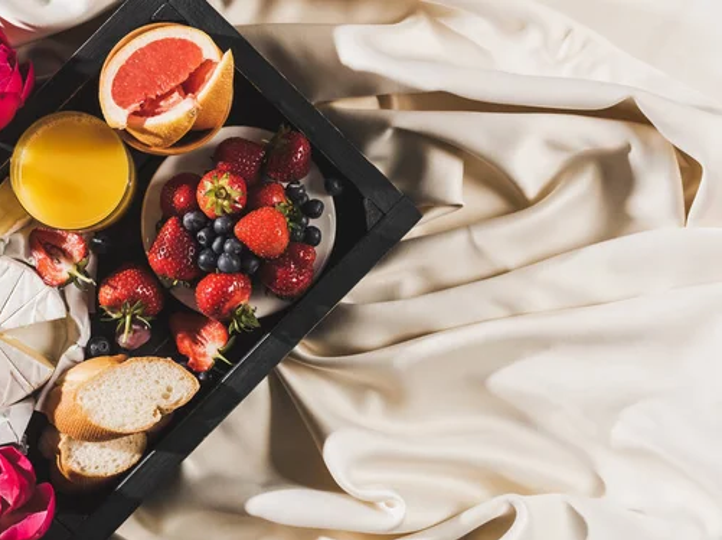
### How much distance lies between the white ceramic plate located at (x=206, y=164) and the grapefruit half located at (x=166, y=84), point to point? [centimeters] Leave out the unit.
7.4

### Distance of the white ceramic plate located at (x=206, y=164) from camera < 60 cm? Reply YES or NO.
NO

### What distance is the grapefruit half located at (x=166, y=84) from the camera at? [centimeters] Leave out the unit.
84.9

